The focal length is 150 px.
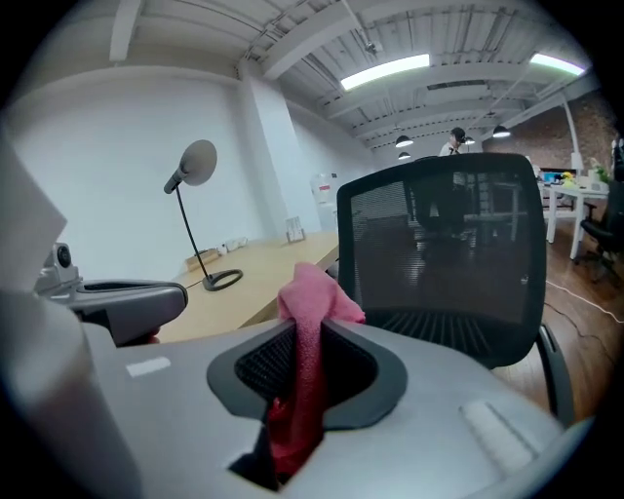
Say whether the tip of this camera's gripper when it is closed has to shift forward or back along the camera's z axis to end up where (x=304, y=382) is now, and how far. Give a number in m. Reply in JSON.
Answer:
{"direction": "back", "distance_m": 0.023}

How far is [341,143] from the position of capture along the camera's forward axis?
9.833 feet

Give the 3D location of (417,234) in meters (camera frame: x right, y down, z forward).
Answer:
(0.228, -0.025, 0.273)

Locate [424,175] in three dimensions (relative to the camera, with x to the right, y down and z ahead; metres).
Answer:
(0.252, -0.155, 0.260)

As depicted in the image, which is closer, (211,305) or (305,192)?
(211,305)

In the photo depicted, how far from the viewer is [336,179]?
8.953 ft

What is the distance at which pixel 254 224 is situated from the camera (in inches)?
55.32

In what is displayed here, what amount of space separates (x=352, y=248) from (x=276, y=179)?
122.2cm

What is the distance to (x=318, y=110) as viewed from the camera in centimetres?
232.2

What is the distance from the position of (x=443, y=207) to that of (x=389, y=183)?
0.438 ft

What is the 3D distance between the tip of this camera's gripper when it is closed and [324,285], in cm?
3.0

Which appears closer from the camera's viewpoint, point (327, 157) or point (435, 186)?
point (435, 186)

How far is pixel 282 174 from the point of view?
136.8 cm

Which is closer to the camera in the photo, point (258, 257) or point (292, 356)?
point (292, 356)

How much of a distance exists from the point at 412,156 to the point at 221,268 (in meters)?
5.087

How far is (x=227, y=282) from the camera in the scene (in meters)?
0.505

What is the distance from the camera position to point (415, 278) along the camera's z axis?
0.276 meters

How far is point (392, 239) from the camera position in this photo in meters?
0.309

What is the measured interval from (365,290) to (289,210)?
123.9cm

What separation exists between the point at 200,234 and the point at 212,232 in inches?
3.86

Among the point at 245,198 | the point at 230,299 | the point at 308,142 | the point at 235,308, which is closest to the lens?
the point at 235,308

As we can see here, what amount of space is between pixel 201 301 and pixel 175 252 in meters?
0.787

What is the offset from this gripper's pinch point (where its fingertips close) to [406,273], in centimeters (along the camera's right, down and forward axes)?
(21.7, 0.7, 18.3)

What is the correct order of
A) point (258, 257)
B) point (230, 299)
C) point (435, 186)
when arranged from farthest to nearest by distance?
point (258, 257)
point (230, 299)
point (435, 186)

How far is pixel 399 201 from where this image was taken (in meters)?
0.299

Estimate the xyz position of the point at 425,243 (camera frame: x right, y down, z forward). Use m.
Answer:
(0.240, -0.006, 0.263)

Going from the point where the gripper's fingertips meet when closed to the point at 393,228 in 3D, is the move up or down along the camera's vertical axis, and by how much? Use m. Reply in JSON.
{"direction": "up", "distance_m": 0.092}
